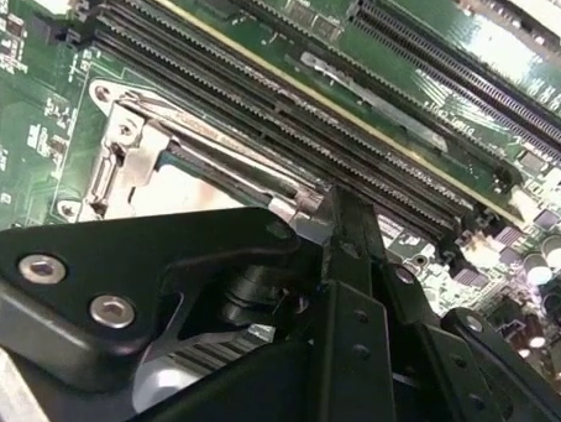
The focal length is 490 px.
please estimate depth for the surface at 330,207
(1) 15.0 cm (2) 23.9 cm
1
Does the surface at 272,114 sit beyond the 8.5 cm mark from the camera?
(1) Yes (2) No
1
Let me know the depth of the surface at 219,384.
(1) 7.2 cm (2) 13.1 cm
1
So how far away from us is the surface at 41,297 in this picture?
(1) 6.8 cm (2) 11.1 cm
1
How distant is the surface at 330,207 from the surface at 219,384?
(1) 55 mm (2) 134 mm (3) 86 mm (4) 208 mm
3
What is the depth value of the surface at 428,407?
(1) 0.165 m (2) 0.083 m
2
